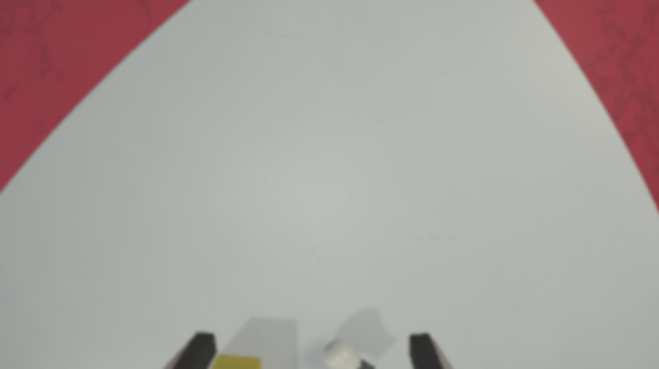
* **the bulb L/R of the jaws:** right
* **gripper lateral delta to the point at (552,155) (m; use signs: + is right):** 0.162
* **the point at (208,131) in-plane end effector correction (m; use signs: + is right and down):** [-0.082, -0.059]
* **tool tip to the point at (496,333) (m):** 0.234
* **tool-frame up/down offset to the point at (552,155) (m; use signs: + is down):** -0.043
